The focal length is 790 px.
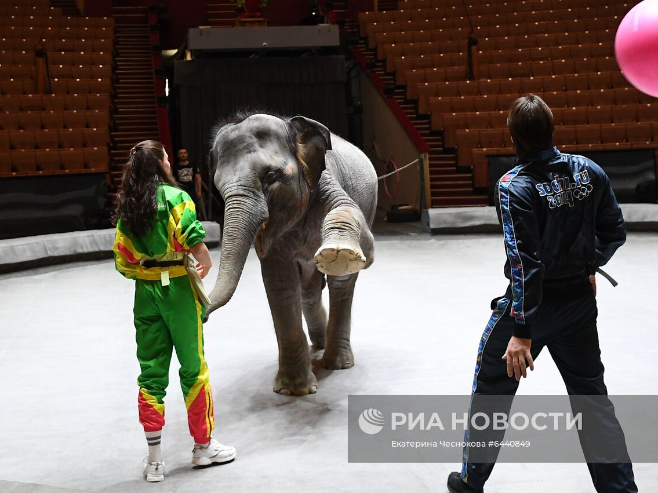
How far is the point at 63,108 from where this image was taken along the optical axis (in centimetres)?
1280

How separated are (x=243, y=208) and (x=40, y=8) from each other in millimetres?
14851

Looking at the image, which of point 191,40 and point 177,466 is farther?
point 191,40

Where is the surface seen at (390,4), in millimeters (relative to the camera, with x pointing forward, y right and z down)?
(18193, 1426, -5622)

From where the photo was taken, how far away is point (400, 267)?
8391 mm

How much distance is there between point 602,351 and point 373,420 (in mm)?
1835

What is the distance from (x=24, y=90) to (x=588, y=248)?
12.5m

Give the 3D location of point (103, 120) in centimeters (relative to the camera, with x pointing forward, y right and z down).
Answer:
(1265, -360, -202)

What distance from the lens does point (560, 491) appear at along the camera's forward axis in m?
2.79

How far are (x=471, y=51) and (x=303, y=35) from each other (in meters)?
2.99

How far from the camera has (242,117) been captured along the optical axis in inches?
156

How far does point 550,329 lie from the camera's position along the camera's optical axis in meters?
2.45

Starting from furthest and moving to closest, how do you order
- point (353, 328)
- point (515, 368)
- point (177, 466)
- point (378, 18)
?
point (378, 18)
point (353, 328)
point (177, 466)
point (515, 368)

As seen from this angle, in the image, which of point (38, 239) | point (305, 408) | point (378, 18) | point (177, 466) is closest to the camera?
point (177, 466)

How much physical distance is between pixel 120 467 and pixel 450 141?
10.3 meters

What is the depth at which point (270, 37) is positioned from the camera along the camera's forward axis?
1391cm

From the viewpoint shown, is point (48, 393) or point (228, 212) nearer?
point (228, 212)

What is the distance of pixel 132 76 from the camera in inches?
635

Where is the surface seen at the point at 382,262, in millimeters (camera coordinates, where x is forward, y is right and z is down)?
(8895, 611, 177)

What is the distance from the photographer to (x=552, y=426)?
3407 mm

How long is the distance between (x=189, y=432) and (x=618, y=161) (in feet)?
29.5

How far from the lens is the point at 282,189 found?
3.74m

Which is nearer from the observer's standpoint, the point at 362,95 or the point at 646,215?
the point at 646,215
